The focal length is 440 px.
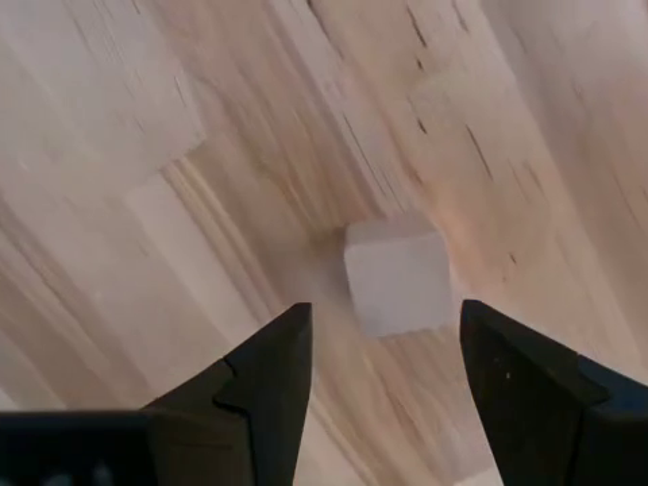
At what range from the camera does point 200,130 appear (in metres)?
0.148

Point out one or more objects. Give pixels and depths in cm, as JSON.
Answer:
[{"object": "plain wood cube", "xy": [397, 274], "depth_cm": 12.5}]

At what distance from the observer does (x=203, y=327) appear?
167mm

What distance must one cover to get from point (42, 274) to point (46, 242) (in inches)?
0.50

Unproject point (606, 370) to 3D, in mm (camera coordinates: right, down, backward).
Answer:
(45, 20, -67)

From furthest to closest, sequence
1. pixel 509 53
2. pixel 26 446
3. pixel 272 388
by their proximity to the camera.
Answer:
pixel 509 53
pixel 272 388
pixel 26 446

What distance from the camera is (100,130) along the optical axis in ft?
0.492

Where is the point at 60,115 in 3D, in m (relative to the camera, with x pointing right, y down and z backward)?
(-0.087, -0.042, -0.149)

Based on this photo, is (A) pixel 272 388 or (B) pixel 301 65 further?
(B) pixel 301 65

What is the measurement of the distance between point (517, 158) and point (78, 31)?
0.487 feet

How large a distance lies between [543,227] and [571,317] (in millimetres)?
38

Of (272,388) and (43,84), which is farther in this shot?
(43,84)

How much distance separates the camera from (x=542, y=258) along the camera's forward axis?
15.4 cm

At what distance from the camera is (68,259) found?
16.2cm

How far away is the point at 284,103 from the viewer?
0.145 m

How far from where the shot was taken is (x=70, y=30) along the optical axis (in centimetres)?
14.2

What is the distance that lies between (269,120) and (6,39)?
0.086 m

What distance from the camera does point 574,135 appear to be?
14.3 cm
